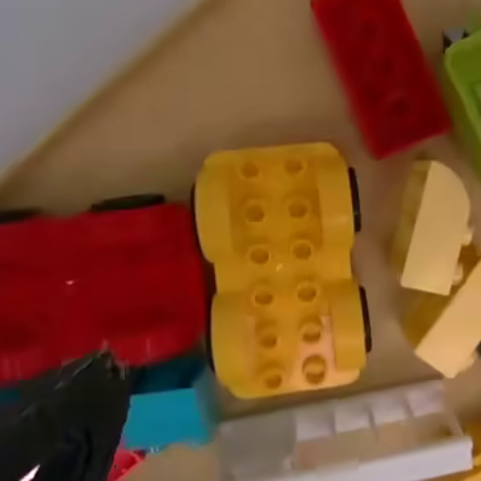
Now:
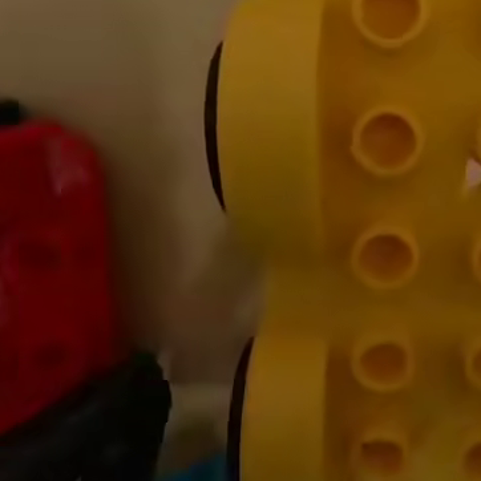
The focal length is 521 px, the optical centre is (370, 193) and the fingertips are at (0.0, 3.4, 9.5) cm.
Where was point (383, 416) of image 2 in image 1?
[266, 323]
